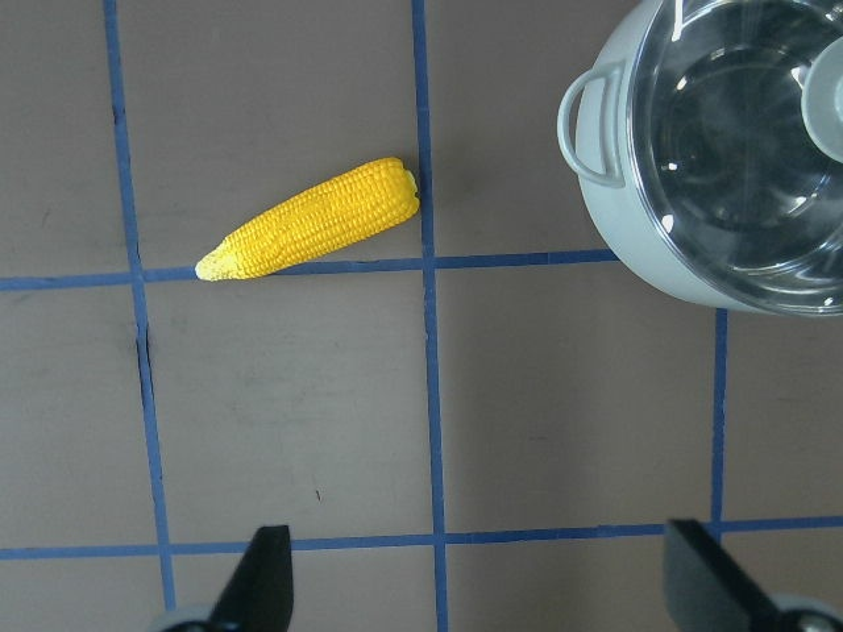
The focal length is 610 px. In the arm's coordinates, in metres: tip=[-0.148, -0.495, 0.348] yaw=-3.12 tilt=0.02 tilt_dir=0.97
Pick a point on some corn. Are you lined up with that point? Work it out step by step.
Corn: pixel (361, 203)
Going straight down, the gripper lands at: (445, 336)
Error right in the picture ≈ -0.062 m
Error up in the picture ≈ 0.106 m
Picture right, in the arm's axes = (cos(yaw), sin(yaw)) = (cos(-3.12), sin(-3.12)) = (-1.000, -0.022)
Picture up, in the arm's axes = (-sin(yaw), cos(yaw)) = (0.022, -1.000)
Move = error right × picture right + error up × picture up = -0.062 × (-1.000, -0.022) + 0.106 × (0.022, -1.000) = (0.064, -0.105) m
Goal = tip + move = (-0.148, -0.495) + (0.064, -0.105) = (-0.084, -0.600) m
Length of the move = √(0.064² + (-0.105)²) = 0.123 m
Lined up (within 0.02 m)? 0.123 ≥ 0.02, so no
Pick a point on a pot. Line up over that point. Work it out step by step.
Pot: pixel (706, 154)
Going straight down, the gripper lands at: (445, 336)
Error right in the picture ≈ 0.186 m
Error up in the picture ≈ 0.139 m
Picture right, in the arm's axes = (cos(yaw), sin(yaw)) = (cos(-3.12), sin(-3.12)) = (-1.000, -0.022)
Picture up, in the arm's axes = (-sin(yaw), cos(yaw)) = (0.022, -1.000)
Move = error right × picture right + error up × picture up = 0.186 × (-1.000, -0.022) + 0.139 × (0.022, -1.000) = (-0.183, -0.143) m
Goal = tip + move = (-0.148, -0.495) + (-0.183, -0.143) = (-0.331, -0.638) m
Length of the move = √((-0.183)² + (-0.143)²) = 0.232 m
Lined up to begin with (within 0.02 m)? 0.232 ≥ 0.02, so no
